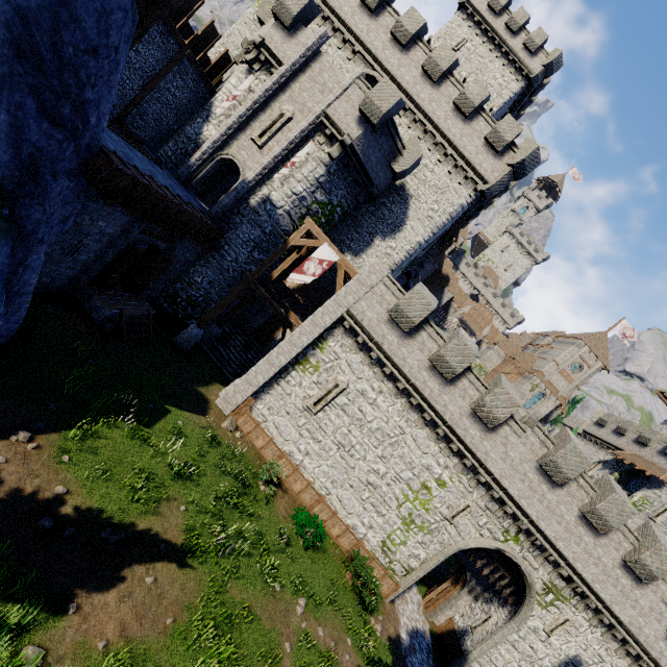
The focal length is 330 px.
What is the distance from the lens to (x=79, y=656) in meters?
6.65

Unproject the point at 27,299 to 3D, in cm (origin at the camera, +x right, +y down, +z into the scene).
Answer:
(-914, -101, 996)

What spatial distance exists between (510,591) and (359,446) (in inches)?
433

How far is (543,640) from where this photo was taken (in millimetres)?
16766

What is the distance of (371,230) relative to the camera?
73.5ft

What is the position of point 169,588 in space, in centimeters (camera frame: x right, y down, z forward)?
(-441, 684, 895)

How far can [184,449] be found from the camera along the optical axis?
12.8m

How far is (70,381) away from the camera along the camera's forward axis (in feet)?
35.4

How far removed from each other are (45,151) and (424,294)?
1368 centimetres

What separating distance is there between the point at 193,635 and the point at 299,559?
613cm

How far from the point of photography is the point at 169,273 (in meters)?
18.2

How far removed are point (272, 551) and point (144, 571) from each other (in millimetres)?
5547

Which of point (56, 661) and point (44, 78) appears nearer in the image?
point (56, 661)

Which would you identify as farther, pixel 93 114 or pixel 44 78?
pixel 93 114

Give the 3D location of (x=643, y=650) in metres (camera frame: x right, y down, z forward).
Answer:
(14.89, 15.24, 16.02)

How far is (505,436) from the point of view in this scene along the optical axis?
16.0 m

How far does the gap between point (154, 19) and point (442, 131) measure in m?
16.6

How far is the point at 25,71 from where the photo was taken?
23.1 feet

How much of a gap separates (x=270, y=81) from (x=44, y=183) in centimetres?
1415

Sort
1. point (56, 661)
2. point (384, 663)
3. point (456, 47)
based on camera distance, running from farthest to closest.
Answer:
1. point (456, 47)
2. point (384, 663)
3. point (56, 661)

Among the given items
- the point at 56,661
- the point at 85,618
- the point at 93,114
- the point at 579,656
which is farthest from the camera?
the point at 579,656

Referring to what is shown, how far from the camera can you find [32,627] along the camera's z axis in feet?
21.0

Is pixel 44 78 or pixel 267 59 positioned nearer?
pixel 44 78
